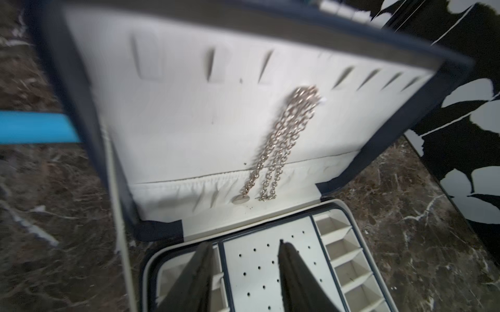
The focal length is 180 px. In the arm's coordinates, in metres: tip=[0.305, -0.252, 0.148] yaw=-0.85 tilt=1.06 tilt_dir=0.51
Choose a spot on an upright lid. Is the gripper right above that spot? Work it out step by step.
Upright lid: pixel (189, 121)
Where the gripper would land: (218, 256)
Error right in the picture ≈ -0.040 m
Error up in the picture ≈ 0.056 m
Picture right, in the arm's axes = (cos(yaw), sin(yaw)) = (cos(-0.85), sin(-0.85)) = (0.660, -0.751)
Picture up, in the arm's axes = (-sin(yaw), cos(yaw)) = (0.751, 0.660)
Move = error right × picture right + error up × picture up = -0.040 × (0.660, -0.751) + 0.056 × (0.751, 0.660) = (0.016, 0.067) m
Target = tip + move = (0.305, -0.252) + (0.016, 0.067) = (0.321, -0.185) m
Length of the move = √(0.016² + 0.067²) = 0.069 m
Lined up (within 0.02 m)? 0.069 ≥ 0.02, so no
